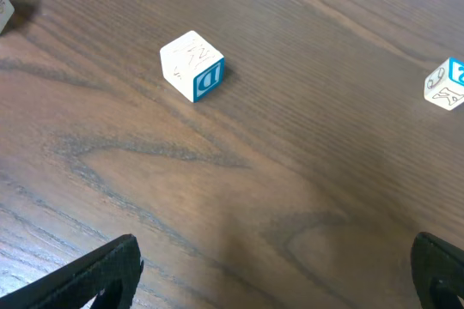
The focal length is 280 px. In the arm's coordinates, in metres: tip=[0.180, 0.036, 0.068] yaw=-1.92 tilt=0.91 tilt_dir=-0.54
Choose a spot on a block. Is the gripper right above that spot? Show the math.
Block: at (192, 61)
Going straight down, the gripper lands at: (239, 269)
Error right in the picture ~ -0.042 m
Error up in the picture ~ 0.120 m
Picture right, in the arm's axes = (cos(yaw), sin(yaw)) = (cos(-1.92), sin(-1.92)) = (-0.342, -0.940)
Picture up, in the arm's axes = (-sin(yaw), cos(yaw)) = (0.940, -0.342)
Move = error right * picture right + error up * picture up = -0.042 * (-0.342, -0.940) + 0.120 * (0.940, -0.342) = (0.127, -0.002) m
Goal = tip + move = (0.180, 0.036) + (0.127, -0.002) = (0.307, 0.034) m
Distance to move = sqrt(0.127**2 + (-0.002)**2) = 0.127 m
Lined up (within 0.02 m)? 0.127 >= 0.02, so no
